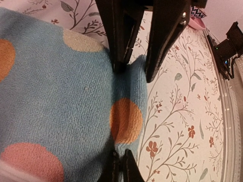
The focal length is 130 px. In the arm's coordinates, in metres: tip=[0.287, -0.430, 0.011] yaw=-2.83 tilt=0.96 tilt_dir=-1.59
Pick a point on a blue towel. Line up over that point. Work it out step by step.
Blue towel: at (57, 94)
Where the gripper would land: (120, 154)
Error right in the picture ≈ -0.053 m
Error up in the picture ≈ 0.041 m
Picture right, in the arm's axes = (cos(yaw), sin(yaw)) = (cos(-2.83), sin(-2.83)) = (-0.952, -0.307)
Picture up, in the arm's axes = (-sin(yaw), cos(yaw)) = (0.307, -0.952)
Move = error right · picture right + error up · picture up = -0.053 · (-0.952, -0.307) + 0.041 · (0.307, -0.952) = (0.063, -0.023) m
Goal = tip + move = (0.287, -0.430) + (0.063, -0.023) = (0.350, -0.453) m
Distance to move = √(0.063² + (-0.023)²) = 0.067 m
Lined up already (within 0.02 m)? 0.067 ≥ 0.02, so no
